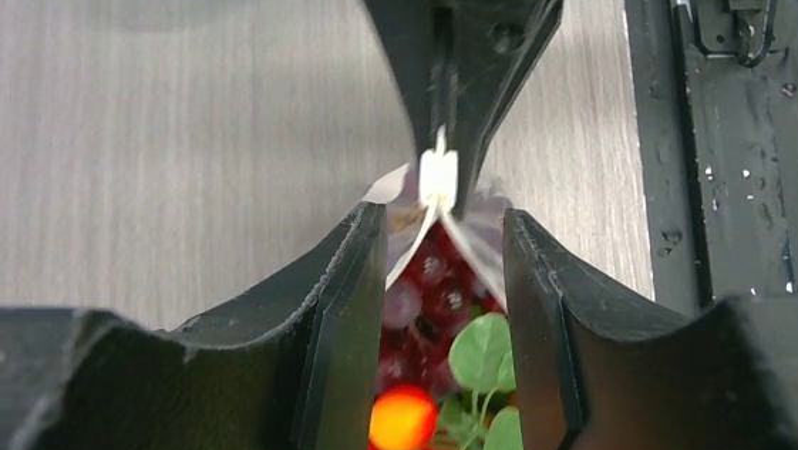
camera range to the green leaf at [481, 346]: 0.22 m.
